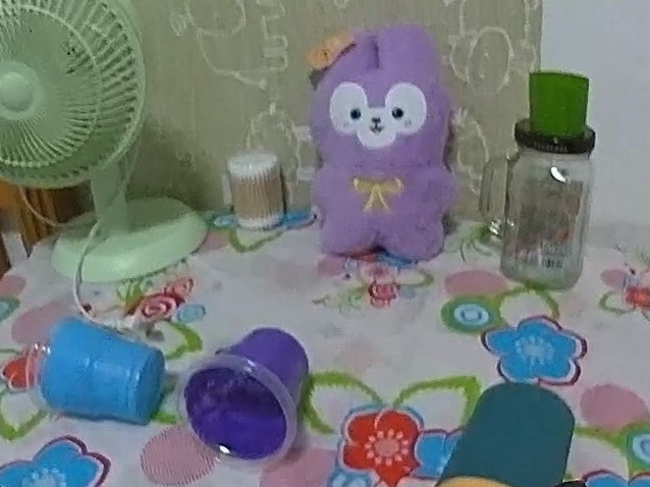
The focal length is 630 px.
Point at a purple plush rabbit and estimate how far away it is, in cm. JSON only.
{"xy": [382, 108], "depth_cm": 55.2}
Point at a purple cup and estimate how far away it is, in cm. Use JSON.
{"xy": [240, 398], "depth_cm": 43.2}
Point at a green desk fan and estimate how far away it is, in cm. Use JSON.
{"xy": [32, 49], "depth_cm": 45.5}
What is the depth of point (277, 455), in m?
0.382
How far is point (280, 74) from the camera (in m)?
0.634
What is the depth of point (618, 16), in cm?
50.5
